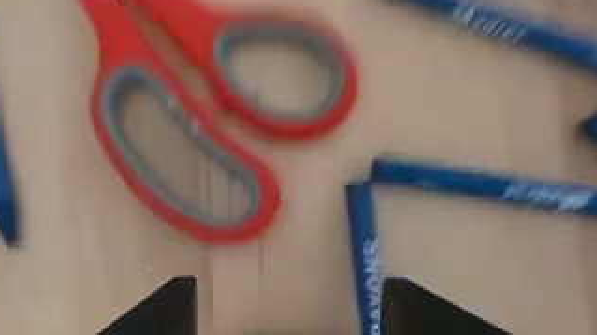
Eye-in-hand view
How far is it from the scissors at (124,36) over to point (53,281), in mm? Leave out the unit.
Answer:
80
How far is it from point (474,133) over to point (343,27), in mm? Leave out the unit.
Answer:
52
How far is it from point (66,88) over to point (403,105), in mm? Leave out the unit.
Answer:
108
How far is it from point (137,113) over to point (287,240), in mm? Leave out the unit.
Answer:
62
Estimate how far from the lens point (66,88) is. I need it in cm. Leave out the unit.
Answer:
19.2
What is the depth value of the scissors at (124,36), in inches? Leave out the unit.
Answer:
7.5
